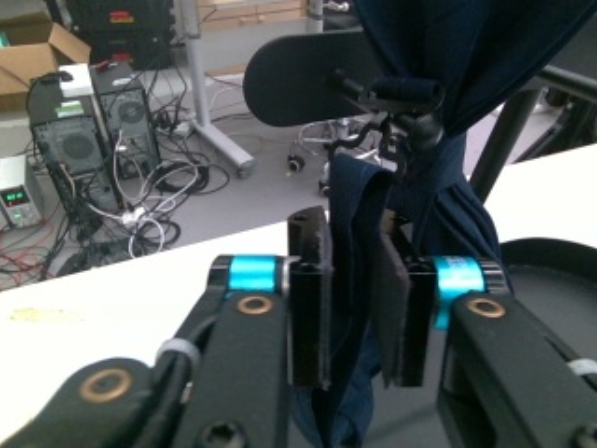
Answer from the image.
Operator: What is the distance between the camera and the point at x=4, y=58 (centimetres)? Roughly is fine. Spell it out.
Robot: One hundred eighty centimetres
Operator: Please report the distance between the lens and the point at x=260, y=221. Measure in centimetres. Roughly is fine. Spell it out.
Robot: One hundred forty-two centimetres
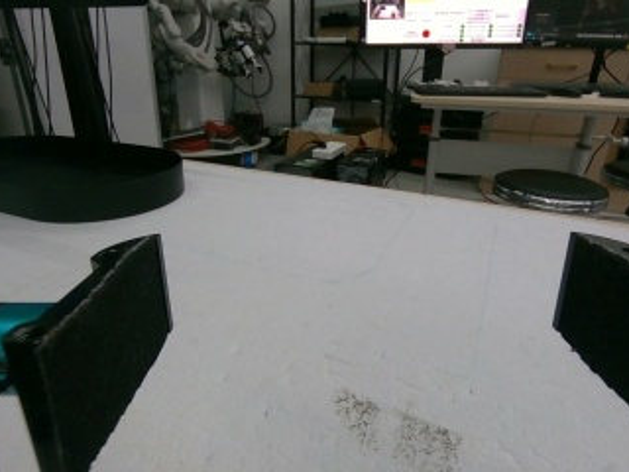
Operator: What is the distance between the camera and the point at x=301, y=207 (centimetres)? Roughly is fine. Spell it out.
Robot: Thirty-nine centimetres
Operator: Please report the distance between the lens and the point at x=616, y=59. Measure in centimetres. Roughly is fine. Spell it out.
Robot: One hundred eighty-two centimetres
